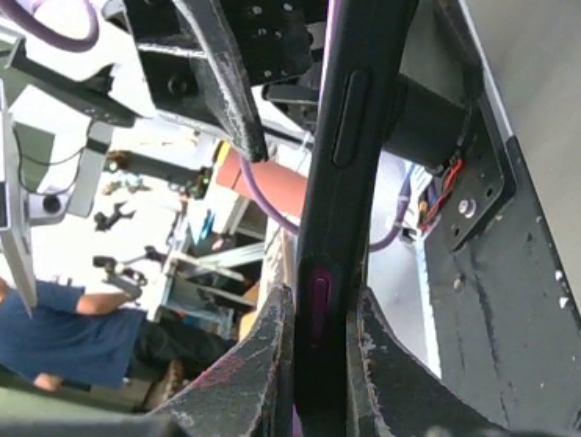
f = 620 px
**What's the 3D distance pixel (434, 132) to pixel (241, 273)?**
~268.9 centimeters

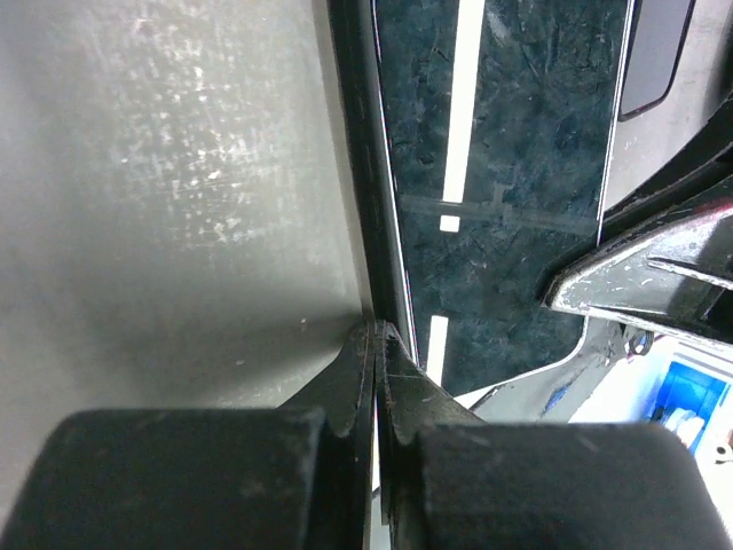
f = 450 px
**What's the 3D distance pixel (339, 134) to pixel (102, 144)?**
~5.6 centimeters

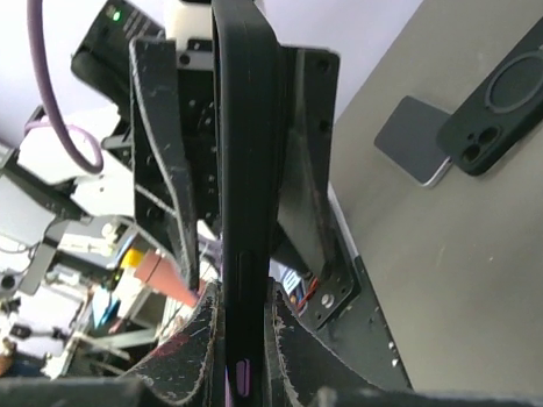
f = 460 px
**What's the 3D distance pixel (312, 350) to pixel (472, 45)?**
~48.1 centimeters

